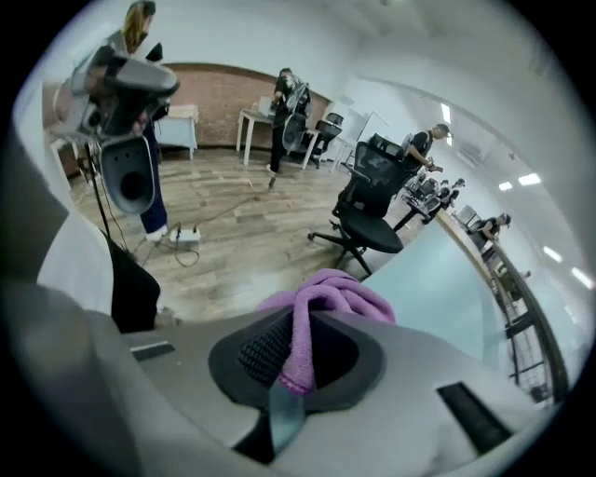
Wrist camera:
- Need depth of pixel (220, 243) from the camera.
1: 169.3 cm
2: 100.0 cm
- 2
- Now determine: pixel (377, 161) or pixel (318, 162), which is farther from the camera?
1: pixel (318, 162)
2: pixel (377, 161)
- 1
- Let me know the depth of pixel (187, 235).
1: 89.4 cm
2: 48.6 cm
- 1
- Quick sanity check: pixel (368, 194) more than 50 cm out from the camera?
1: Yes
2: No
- 1
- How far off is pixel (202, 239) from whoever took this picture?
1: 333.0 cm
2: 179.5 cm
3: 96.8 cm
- 3
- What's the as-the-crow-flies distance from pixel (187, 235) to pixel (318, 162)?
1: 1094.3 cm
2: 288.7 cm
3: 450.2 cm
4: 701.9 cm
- 2
